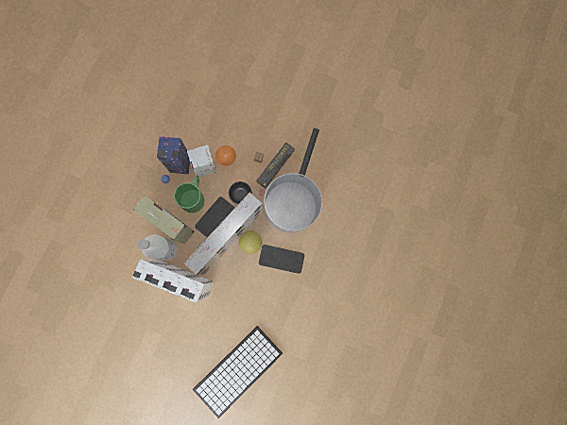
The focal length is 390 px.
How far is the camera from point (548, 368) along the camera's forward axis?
1424 mm

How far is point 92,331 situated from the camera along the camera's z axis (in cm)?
133.4

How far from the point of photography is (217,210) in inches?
55.84

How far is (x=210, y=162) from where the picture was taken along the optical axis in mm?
1317

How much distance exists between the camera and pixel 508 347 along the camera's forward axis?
1.43m

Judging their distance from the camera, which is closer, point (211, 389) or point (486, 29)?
point (211, 389)

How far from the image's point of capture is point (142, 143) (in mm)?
1445

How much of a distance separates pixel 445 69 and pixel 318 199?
76.9cm

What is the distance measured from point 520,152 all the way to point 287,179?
928 millimetres

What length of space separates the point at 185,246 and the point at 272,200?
355 mm

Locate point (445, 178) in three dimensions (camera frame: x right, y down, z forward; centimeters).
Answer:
(62.1, -13.2, 150.6)

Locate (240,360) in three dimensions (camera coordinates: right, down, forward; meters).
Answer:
(-0.148, 0.508, 1.338)

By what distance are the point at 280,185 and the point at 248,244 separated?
26.1 centimetres

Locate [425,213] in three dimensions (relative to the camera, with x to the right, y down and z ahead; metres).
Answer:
(0.536, 0.005, 1.479)

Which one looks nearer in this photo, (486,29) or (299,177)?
(299,177)

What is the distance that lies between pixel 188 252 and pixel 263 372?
49.2 cm

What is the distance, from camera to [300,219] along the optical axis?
4.720 feet

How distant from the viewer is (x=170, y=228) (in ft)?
3.97

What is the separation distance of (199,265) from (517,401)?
48.00 inches

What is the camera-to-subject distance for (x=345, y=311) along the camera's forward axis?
1404 mm
